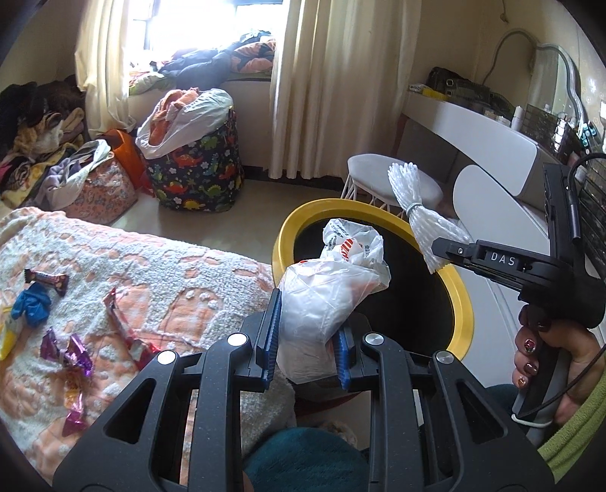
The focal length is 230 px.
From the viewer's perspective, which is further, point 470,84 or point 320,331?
point 470,84

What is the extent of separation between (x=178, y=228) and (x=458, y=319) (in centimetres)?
118.2

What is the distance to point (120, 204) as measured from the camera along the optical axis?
3.439 ft

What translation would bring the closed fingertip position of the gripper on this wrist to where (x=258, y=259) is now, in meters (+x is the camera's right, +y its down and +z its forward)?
(-0.190, 0.045, 0.869)

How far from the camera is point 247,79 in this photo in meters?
1.049

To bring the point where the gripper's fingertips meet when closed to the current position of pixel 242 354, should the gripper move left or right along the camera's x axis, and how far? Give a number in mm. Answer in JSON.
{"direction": "left", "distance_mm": 20}

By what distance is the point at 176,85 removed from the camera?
41.27 inches

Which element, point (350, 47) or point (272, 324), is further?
point (350, 47)

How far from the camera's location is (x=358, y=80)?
942 millimetres

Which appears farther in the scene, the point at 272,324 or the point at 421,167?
the point at 421,167

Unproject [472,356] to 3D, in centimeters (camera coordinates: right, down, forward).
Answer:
(41.4, 28.3, 40.6)

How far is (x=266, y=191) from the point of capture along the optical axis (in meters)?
1.369

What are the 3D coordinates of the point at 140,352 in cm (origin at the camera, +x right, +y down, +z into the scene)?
(-15.3, 10.6, 16.2)

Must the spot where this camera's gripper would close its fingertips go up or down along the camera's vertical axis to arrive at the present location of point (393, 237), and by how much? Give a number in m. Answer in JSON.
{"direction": "up", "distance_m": 0.041}

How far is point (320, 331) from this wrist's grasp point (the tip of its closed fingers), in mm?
40

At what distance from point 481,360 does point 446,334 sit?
0.301 m

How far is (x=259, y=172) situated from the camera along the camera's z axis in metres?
1.400

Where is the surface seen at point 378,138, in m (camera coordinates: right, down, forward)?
(0.406, -0.551, 1.119)

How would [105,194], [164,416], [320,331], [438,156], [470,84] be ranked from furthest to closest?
[438,156] → [105,194] → [470,84] → [320,331] → [164,416]

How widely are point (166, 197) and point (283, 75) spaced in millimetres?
853

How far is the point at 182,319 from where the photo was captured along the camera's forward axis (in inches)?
8.47

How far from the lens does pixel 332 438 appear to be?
0.566ft

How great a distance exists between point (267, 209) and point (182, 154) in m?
0.541

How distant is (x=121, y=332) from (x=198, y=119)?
92.4 cm

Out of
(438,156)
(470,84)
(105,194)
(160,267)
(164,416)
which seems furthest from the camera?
(438,156)

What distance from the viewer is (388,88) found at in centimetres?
92.2

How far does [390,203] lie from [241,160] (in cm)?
101.2
